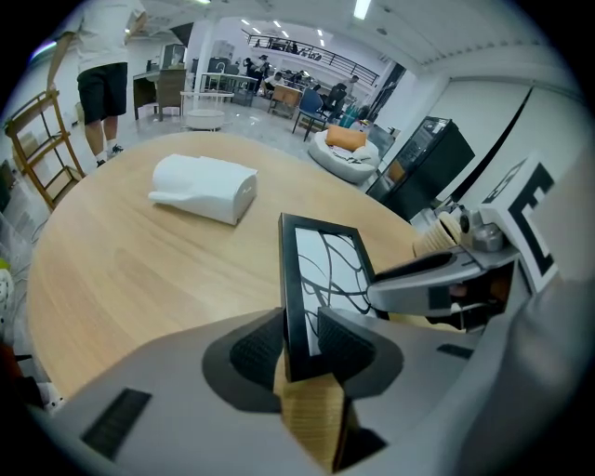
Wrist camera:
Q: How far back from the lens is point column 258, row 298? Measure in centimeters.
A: 10.6 cm.
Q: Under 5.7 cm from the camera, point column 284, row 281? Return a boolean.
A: False
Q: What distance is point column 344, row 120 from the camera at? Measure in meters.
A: 3.435 m.
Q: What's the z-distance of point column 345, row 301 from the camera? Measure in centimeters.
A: 12.1 cm.
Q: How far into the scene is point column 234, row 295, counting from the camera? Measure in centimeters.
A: 10.1 cm.
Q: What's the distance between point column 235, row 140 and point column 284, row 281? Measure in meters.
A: 0.319 m.
